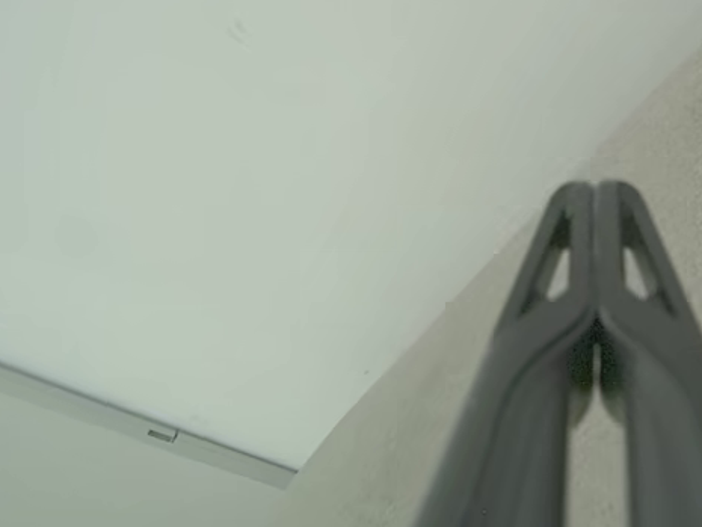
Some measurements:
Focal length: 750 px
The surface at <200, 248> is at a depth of 91.9 cm.
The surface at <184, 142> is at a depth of 81.7 cm.
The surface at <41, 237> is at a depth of 96.6 cm.
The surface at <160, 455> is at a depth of 120.9 cm.
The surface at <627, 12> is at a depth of 58.6 cm.
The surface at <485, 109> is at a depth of 69.2 cm.
